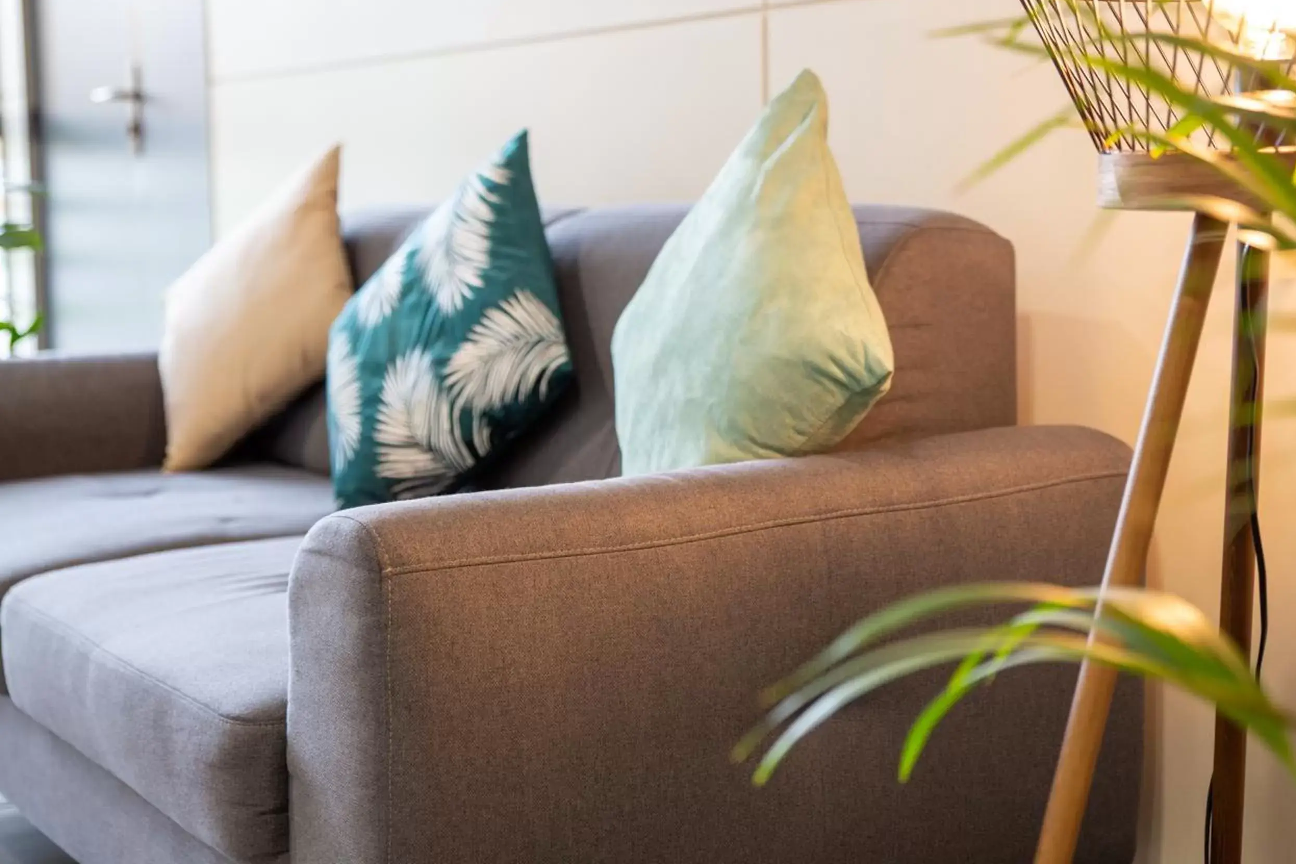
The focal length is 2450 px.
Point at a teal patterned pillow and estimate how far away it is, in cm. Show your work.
Location: (448, 343)
Edges: (361, 505), (523, 134)
Apparent size = √((523 - 361)² + (505 - 134)²) = 405 px
True size ≈ 48.7 cm
Distance from the camera = focal length · true size / apparent size = 2450 · 48.7 / 405 = 294.6 cm
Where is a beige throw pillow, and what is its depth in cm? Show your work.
Location: (252, 318)
Edges: (174, 468), (339, 150)
Apparent size = √((339 - 174)² + (468 - 150)²) = 358 px
True size ≈ 49.6 cm
Distance from the camera = focal length · true size / apparent size = 2450 · 49.6 / 358 = 339.4 cm
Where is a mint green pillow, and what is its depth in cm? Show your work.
Location: (753, 312)
Edges: (700, 465), (822, 87)
Apparent size = √((822 - 700)² + (465 - 87)²) = 397 px
True size ≈ 40.2 cm
Distance from the camera = focal length · true size / apparent size = 2450 · 40.2 / 397 = 248.1 cm
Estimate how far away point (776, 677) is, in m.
2.28
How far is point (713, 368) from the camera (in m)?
2.47
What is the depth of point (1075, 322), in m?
2.78
